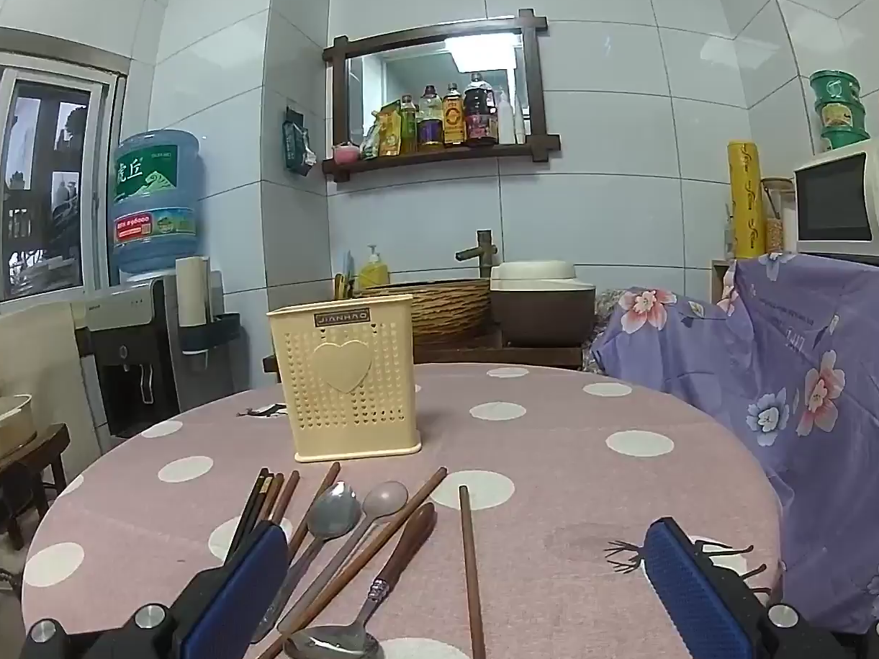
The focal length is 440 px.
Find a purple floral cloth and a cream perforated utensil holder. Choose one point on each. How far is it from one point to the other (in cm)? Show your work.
Purple floral cloth: pixel (825, 388), depth: about 59.6 cm
Cream perforated utensil holder: pixel (341, 356), depth: about 40.5 cm
Gap in the image plane: about 75.7 cm
Depth gap = 59.6 - 40.5 = 19.1 cm
Total distance = sqrt(gap in the image plane^2 + depth gap^2) = sqrt(75.7^2 + 19.1^2) = 78.1 cm
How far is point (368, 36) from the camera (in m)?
1.17
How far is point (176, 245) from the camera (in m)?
0.93
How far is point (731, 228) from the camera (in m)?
1.15
